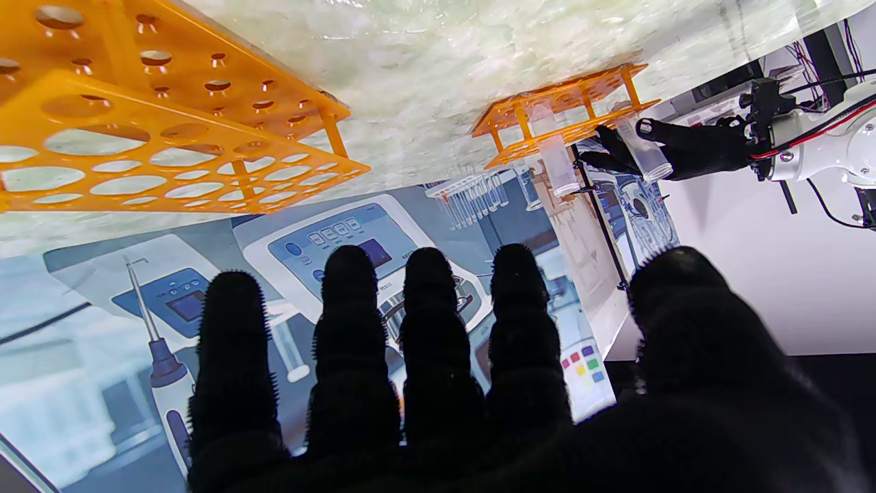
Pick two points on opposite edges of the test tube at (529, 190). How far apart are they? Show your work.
Real span: about 16.4 cm
Endpoints: (522, 166), (535, 209)
Apparent span = sqrt((535 - 522)^2 + (209 - 166)^2) = 45 px
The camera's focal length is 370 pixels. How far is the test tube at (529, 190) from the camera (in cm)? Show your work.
Distance from the camera = focal length * real span / apparent span = 370 * 16.4 / 45 = 134.8 cm
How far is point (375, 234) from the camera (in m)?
0.850
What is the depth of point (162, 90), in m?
0.186
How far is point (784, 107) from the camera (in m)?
0.403
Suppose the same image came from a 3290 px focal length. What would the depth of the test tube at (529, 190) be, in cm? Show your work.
Distance from the camera = focal length * real span / apparent span = 3290 * 16.4 / 45 = 1199.0 cm
